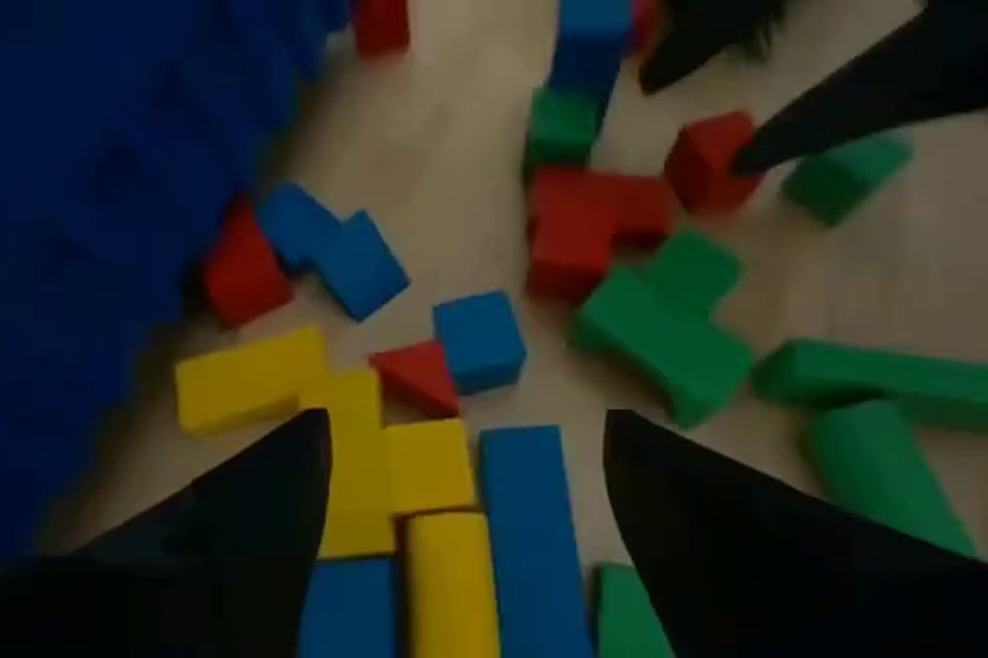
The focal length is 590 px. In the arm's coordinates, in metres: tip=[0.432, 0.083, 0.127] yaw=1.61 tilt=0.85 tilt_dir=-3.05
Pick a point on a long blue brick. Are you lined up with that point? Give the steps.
Long blue brick: at (522, 463)
Going straight down, the gripper lands at: (468, 532)
Offset right in the picture ≈ 0.020 m
Offset up in the picture ≈ 0.026 m
Picture right, in the arm's axes = (cos(yaw), sin(yaw)) = (cos(1.61), sin(1.61)) = (-0.039, 0.999)
Picture up, in the arm's axes = (-sin(yaw), cos(yaw)) = (-0.999, -0.039)
Move = offset right · picture right + offset up · picture up = 0.020 · (-0.039, 0.999) + 0.026 · (-0.999, -0.039) = (-0.027, 0.019) m
New position = tip + move = (0.432, 0.083) + (-0.027, 0.019) = (0.405, 0.102) m
Distance to move = √((-0.027)² + 0.019²) = 0.033 m
Lined up (within 0.02 m)? 0.033 ≥ 0.02, so no
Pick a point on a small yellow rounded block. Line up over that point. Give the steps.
Small yellow rounded block: at (344, 393)
Going straight down, the gripper lands at: (468, 532)
Offset right in the picture ≈ -0.043 m
Offset up in the picture ≈ 0.048 m
Picture right, in the arm's axes = (cos(yaw), sin(yaw)) = (cos(1.61), sin(1.61)) = (-0.039, 0.999)
Picture up, in the arm's axes = (-sin(yaw), cos(yaw)) = (-0.999, -0.039)
Move = offset right · picture right + offset up · picture up = -0.043 · (-0.039, 0.999) + 0.048 · (-0.999, -0.039) = (-0.046, -0.045) m
New position = tip + move = (0.432, 0.083) + (-0.046, -0.045) = (0.386, 0.038) m
Distance to move = √((-0.046)² + (-0.045)²) = 0.064 m
Lined up before the move (within 0.02 m)? 0.064 ≥ 0.02, so no
